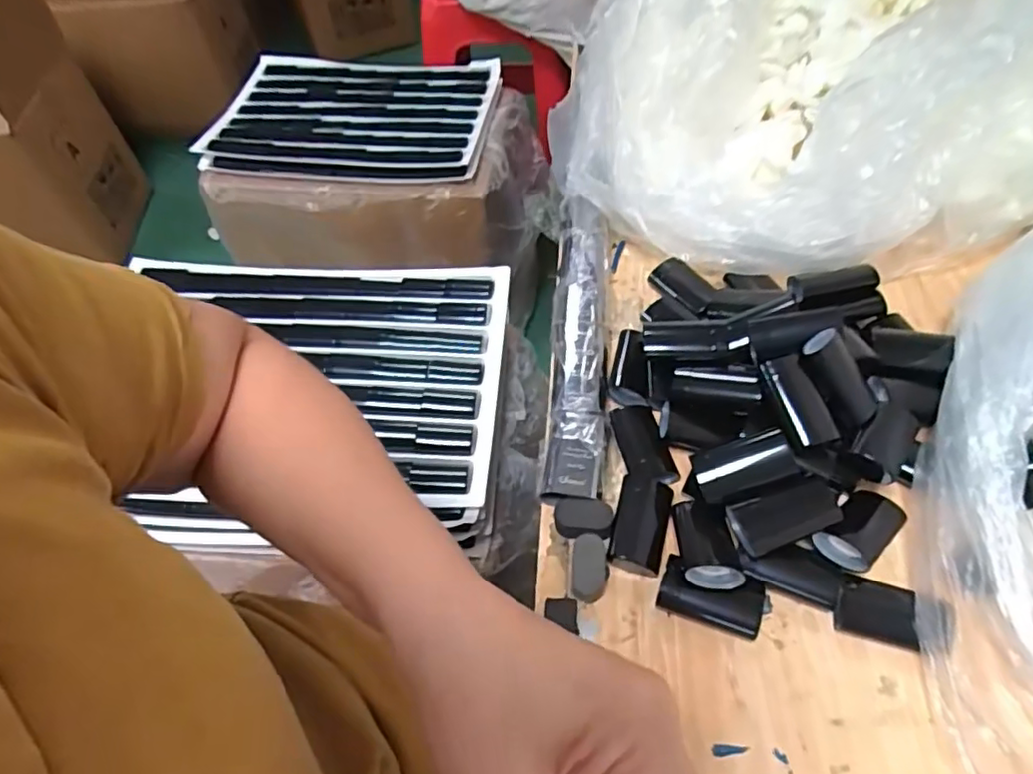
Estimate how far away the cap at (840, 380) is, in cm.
40.8
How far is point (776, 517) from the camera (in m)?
0.37
